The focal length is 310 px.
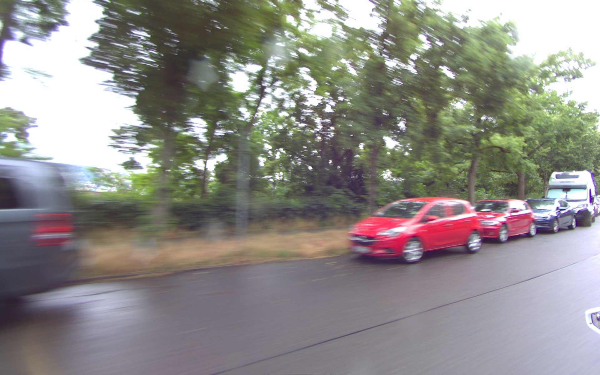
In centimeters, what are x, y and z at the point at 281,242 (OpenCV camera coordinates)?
(-55, 134, 805)

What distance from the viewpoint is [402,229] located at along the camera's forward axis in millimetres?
7000

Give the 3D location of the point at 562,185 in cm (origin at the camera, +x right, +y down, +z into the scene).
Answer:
(1507, -26, 1784)

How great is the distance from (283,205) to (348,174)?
722 centimetres

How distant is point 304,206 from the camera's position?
1362 cm

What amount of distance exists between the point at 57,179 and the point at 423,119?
37.2 feet

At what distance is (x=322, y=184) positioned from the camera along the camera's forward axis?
51.7ft

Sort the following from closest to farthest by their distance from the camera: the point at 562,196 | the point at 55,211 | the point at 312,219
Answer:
the point at 55,211 < the point at 312,219 < the point at 562,196

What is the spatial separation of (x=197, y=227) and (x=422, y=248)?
742 centimetres

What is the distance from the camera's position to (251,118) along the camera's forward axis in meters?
15.1

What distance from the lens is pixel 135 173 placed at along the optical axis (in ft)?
56.4

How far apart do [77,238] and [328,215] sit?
10.8 metres

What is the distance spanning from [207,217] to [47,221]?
755 cm

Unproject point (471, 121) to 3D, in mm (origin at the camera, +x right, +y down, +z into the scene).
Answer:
(7471, -2892, 13583)

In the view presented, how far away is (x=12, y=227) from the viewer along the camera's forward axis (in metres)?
3.32

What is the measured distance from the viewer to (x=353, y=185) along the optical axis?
17781 millimetres

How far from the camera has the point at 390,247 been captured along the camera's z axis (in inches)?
272

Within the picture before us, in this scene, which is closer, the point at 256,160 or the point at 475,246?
the point at 475,246

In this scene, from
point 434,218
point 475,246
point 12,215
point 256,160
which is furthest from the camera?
point 256,160

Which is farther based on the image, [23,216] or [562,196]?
[562,196]

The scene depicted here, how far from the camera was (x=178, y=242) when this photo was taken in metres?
7.90

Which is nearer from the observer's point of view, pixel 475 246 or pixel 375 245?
pixel 375 245

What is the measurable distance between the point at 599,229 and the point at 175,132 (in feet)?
56.8
